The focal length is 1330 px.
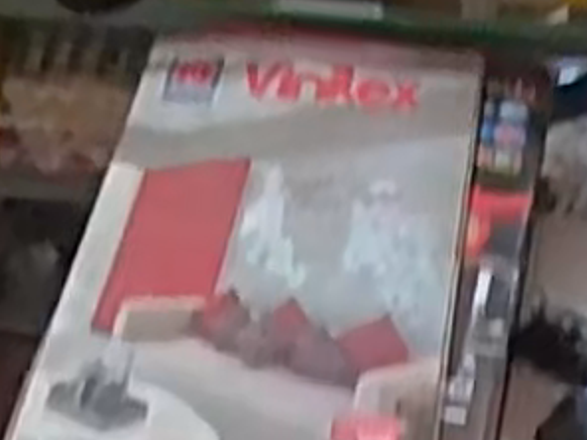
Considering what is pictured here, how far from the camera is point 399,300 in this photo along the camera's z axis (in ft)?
2.352

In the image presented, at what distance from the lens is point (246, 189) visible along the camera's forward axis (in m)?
0.782

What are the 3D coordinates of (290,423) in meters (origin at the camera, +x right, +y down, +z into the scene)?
(-0.001, 0.102, 0.678)

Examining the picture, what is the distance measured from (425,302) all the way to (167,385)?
5.54 inches

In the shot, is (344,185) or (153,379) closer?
(153,379)

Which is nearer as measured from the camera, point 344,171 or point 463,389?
point 463,389

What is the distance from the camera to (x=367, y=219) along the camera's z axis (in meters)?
0.759

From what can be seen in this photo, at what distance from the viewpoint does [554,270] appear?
2.770 ft

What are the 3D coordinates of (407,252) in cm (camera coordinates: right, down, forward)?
(6.3, 1.8, 73.8)

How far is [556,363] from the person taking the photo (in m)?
0.779

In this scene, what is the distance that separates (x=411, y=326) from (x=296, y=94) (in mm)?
189

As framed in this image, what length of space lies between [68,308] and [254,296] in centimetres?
9.9

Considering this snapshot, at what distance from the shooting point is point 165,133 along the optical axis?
31.81 inches

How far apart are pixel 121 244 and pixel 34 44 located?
35.5 cm

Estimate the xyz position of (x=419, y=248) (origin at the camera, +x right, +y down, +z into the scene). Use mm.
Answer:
(70, 16, 740)

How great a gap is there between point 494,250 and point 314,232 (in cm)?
10.2

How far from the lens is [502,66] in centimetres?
83.3

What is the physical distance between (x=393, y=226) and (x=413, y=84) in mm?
117

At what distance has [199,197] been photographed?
2.558ft

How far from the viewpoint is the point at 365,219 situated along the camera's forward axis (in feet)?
2.494
